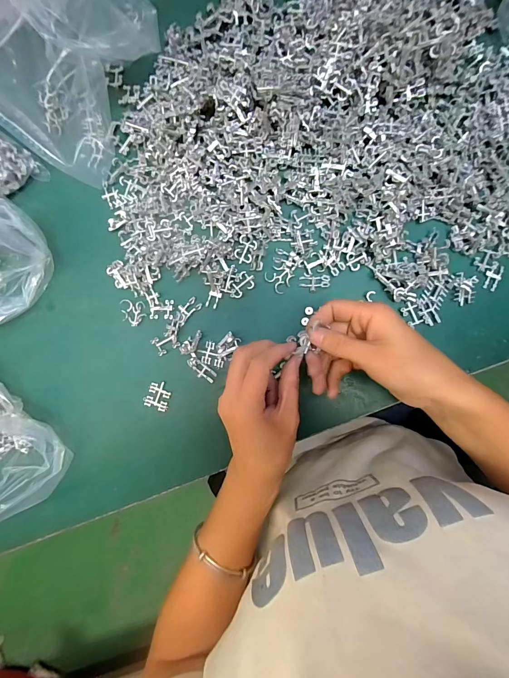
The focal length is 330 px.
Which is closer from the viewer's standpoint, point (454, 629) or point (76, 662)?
point (454, 629)

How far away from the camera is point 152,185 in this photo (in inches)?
14.47

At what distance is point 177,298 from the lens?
0.37m

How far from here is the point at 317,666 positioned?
0.536 feet

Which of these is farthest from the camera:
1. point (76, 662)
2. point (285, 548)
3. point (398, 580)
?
point (76, 662)

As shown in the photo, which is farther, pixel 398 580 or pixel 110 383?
pixel 110 383

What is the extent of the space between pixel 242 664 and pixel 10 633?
138.6 cm

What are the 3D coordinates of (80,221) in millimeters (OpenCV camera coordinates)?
(-202, -137, 384)

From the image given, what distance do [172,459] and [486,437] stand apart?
0.29m

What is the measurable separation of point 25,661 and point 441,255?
5.236ft

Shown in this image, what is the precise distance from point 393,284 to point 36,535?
1.559 feet

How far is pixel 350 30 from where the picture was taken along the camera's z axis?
1.086 ft

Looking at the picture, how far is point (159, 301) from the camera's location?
1.213 ft

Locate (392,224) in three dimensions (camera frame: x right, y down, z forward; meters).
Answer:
(0.143, -0.120, 0.344)

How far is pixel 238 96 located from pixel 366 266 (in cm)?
21.7

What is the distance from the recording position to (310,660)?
0.17 meters

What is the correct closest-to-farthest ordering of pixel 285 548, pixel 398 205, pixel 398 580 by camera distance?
pixel 398 580, pixel 285 548, pixel 398 205

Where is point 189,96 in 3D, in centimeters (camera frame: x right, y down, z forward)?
(-6.7, -24.9, 33.9)

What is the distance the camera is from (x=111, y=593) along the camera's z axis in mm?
1065

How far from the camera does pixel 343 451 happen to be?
34.4cm

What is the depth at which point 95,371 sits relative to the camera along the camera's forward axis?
0.37 metres

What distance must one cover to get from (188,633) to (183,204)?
0.41 metres

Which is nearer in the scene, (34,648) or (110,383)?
(110,383)
